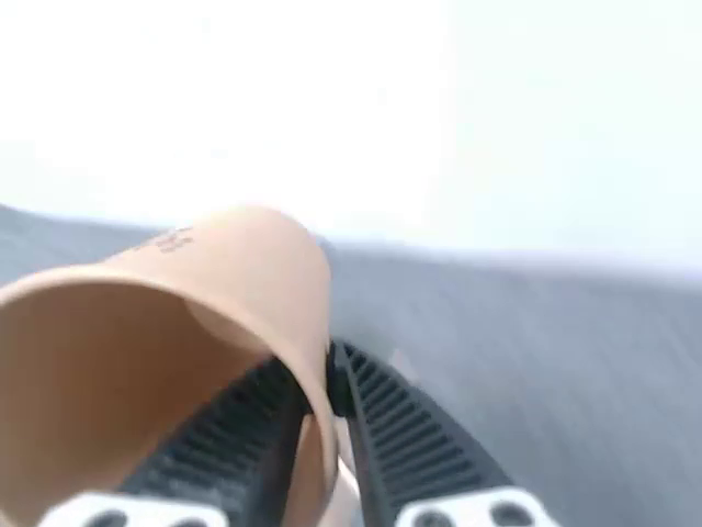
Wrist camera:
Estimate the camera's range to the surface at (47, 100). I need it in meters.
I'd say 0.519 meters.
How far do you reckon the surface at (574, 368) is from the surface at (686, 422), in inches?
Roughly 3.7 inches in a straight line.
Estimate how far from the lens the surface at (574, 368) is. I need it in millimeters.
451 millimeters or so.
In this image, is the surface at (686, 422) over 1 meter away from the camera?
No
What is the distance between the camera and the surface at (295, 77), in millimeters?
Maybe 463 millimeters.
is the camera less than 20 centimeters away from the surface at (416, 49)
No
